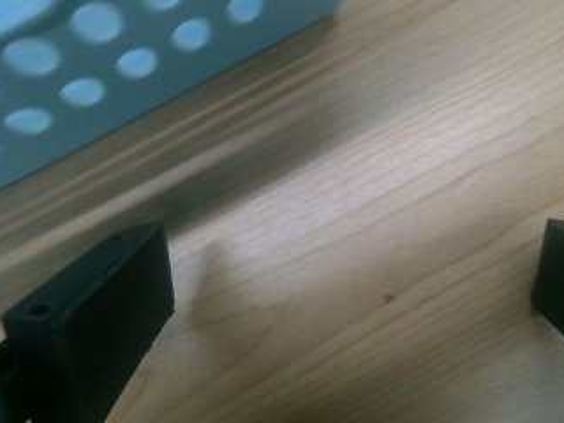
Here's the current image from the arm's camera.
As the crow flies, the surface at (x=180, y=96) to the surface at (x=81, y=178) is 40 millimeters.
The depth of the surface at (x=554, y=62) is 108 millimeters.
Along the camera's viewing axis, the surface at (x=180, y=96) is 123 millimeters out.
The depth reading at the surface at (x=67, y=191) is 124 millimeters.
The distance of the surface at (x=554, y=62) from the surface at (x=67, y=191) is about 154 millimeters.
